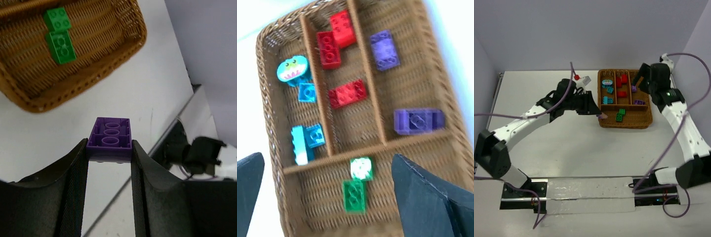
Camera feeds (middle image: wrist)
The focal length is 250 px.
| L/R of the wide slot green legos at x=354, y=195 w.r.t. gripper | right |
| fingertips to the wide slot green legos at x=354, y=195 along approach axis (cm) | 8.9 |
